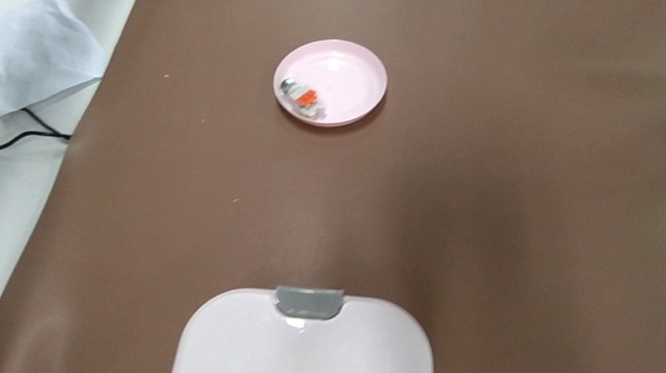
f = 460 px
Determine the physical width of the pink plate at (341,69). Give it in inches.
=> About 7.4 in.
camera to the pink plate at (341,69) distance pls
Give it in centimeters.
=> Roughly 78.1 cm.
